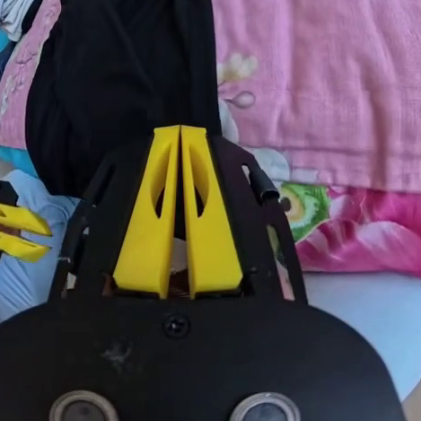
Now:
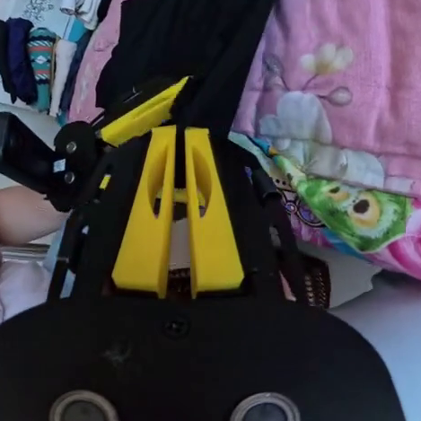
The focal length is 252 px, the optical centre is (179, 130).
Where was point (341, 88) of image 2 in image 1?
[245, 92]
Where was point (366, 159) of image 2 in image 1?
[271, 154]
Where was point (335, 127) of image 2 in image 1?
[241, 127]
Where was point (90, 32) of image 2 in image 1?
[13, 44]
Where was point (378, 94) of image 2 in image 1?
[279, 95]
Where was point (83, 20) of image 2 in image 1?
[8, 31]
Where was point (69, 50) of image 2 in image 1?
out of view
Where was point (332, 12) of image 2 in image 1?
[240, 25]
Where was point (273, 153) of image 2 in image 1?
hidden
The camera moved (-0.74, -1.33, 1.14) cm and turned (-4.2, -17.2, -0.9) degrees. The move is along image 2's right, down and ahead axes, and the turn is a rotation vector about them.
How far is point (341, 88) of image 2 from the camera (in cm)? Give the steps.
Match in image 1: (245, 92)
Lens distortion: too large to triangulate
Depth ~ 16.8 cm
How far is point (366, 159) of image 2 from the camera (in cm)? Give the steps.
Match in image 1: (271, 154)
Lens distortion: too large to triangulate
Depth ~ 15.5 cm
